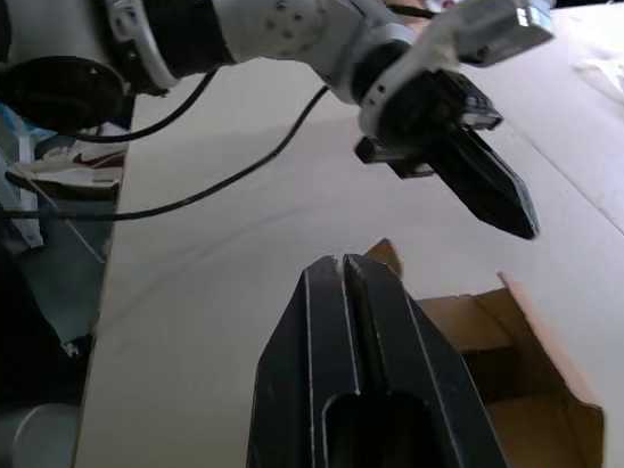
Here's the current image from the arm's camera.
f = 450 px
**Question:** Estimate how far pixel (411, 355) lies from pixel (128, 384) in the physical scene.
**Answer:** 22.9 cm

**Question:** Pixel (517, 133) — depth?
**Answer:** 42.1 cm

**Question:** How far does pixel (425, 147) lie from the point of view of this shot?
**Answer:** 24.4 cm

**Question:** Estimate, in the real 3D scene, the distance from pixel (424, 70) to pixel (517, 133).
**Answer:** 23.5 cm

**Question:** Measure pixel (540, 37) to pixel (607, 120), straight line.
**Answer:** 29.0 cm

**Question:** Order pixel (540, 37) and pixel (607, 120) by distance to the camera: which is closest?
**Answer:** pixel (540, 37)

**Question:** Distance of pixel (424, 70) from the lens?
**Answer:** 23.0 cm

**Question:** Is it pixel (411, 355) or pixel (128, 384) that's closer to the camera?
**Answer:** pixel (411, 355)

